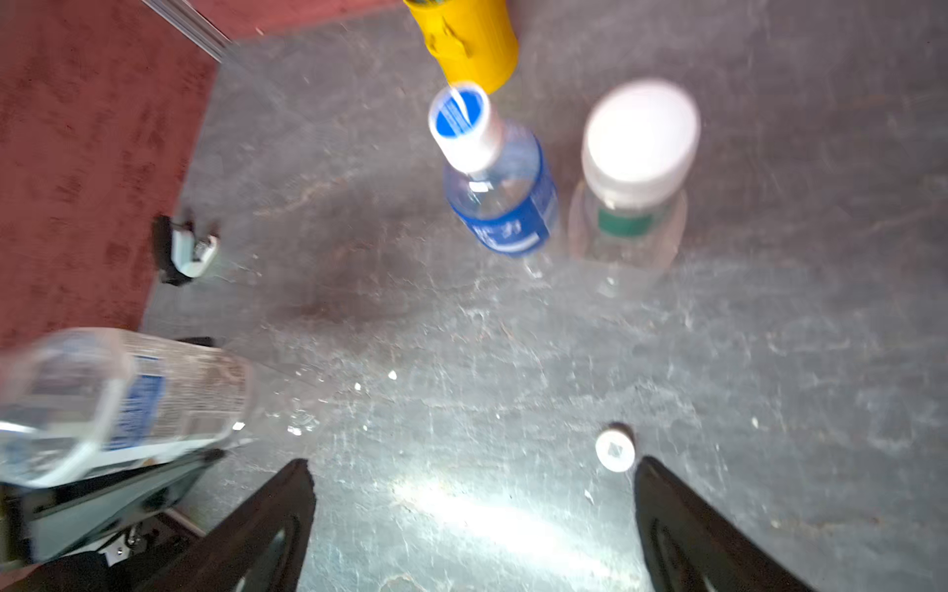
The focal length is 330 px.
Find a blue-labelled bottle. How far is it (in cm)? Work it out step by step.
Position in the image: (498, 181)
Edges: (444, 188), (542, 152)
Apparent size = sqrt((542 - 444)**2 + (188 - 152)**2) = 104 px
True size ~ 5.9 cm
Depth = focal length * true size / apparent size = 330 * 5.9 / 104 = 18.7 cm
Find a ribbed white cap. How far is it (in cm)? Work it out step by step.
Position in the image: (465, 126)
Edges: (438, 144), (494, 111)
Apparent size = sqrt((494 - 438)**2 + (144 - 111)**2) = 65 px
True size ~ 2.9 cm
Depth = focal length * true size / apparent size = 330 * 2.9 / 65 = 14.7 cm
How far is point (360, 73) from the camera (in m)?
0.484
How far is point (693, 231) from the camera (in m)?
0.295
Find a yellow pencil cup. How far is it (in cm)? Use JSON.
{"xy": [465, 27], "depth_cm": 31.6}
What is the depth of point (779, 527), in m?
0.240
